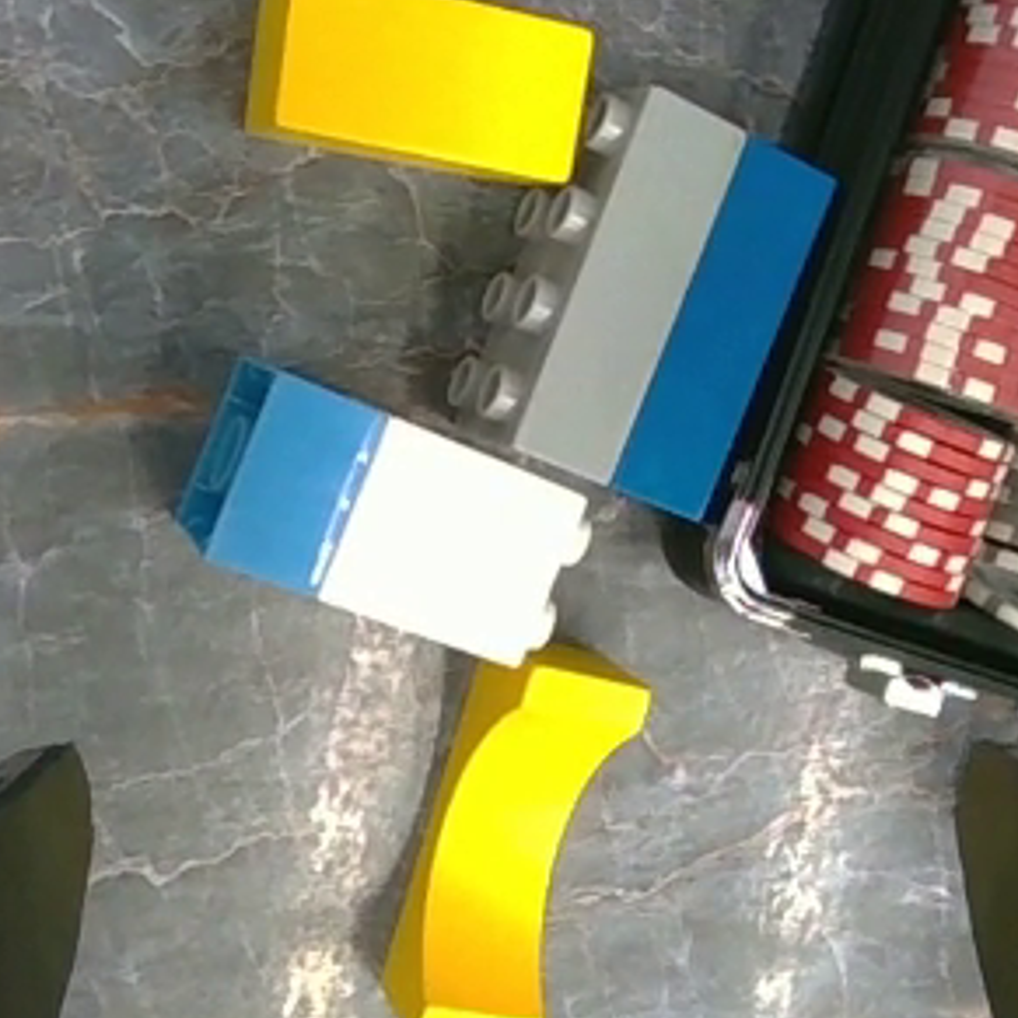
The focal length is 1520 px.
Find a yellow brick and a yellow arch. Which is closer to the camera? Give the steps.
Yellow brick: pixel (421, 75), depth ≈ 23.7 cm
Yellow arch: pixel (554, 711), depth ≈ 27.4 cm
Comparison: 23.7 < 27.4
Closer: yellow brick
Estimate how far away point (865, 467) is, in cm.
26.4
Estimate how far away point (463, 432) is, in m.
0.274
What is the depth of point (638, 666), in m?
0.304
